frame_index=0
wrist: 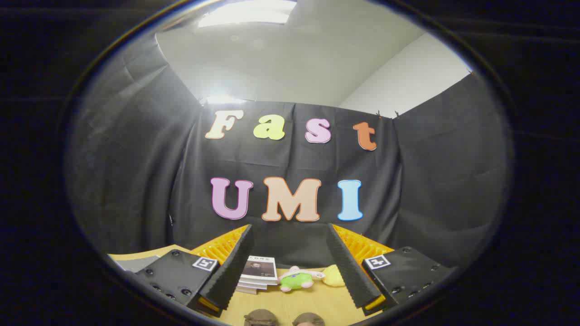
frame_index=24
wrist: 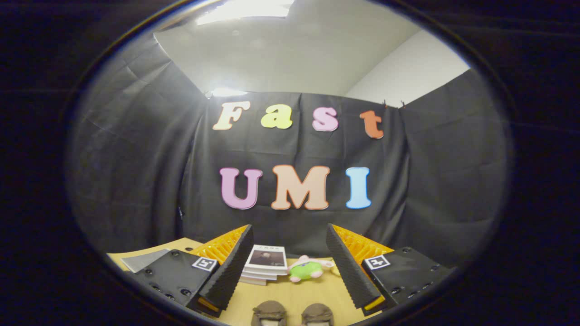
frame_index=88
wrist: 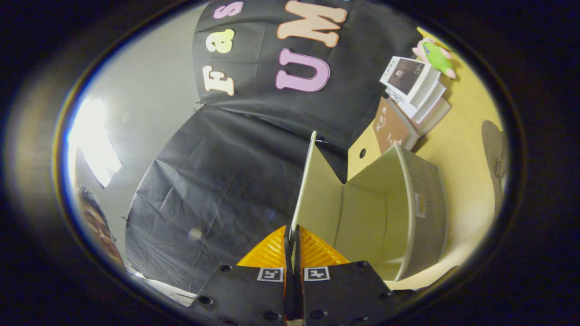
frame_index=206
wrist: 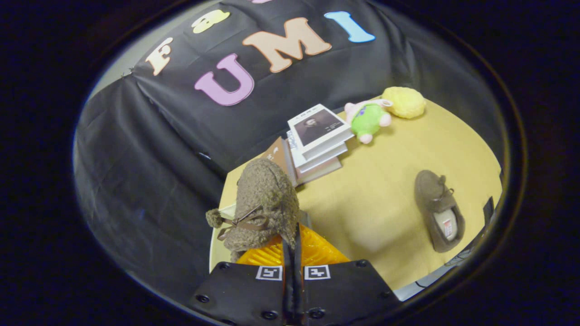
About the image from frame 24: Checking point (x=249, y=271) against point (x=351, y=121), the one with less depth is point (x=249, y=271).
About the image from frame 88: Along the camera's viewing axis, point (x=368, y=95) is 0.653 m out.
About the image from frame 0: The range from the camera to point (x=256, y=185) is 0.943 m.
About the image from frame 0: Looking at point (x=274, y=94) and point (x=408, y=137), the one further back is point (x=274, y=94).
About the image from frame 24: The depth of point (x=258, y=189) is 0.945 m.
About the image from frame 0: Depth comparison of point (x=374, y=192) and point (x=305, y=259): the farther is point (x=374, y=192).
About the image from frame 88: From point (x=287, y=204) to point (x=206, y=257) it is 0.556 m.
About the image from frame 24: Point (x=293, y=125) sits 1.051 m from the camera.
